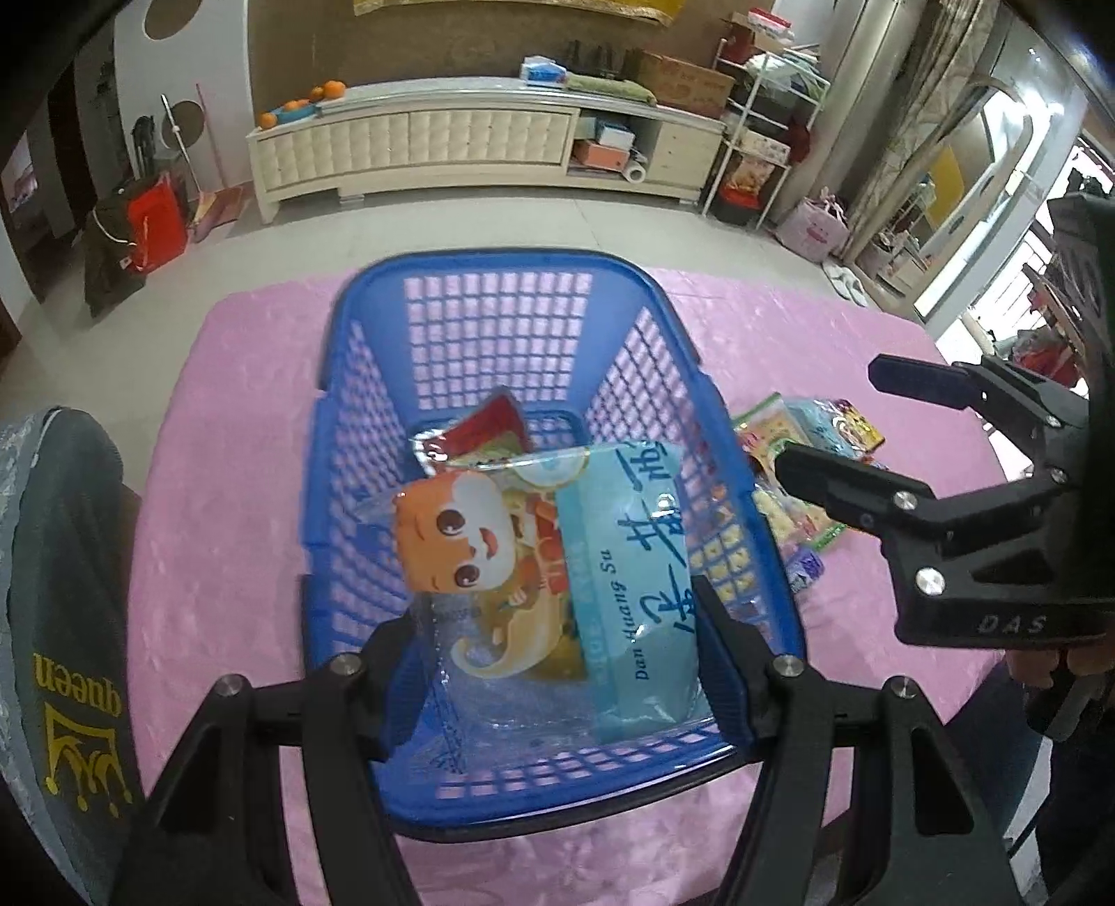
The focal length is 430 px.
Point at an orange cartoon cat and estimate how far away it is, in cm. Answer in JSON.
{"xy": [470, 536], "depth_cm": 8.8}
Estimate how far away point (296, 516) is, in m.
0.25
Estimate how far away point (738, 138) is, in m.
1.13
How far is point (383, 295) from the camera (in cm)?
20.4
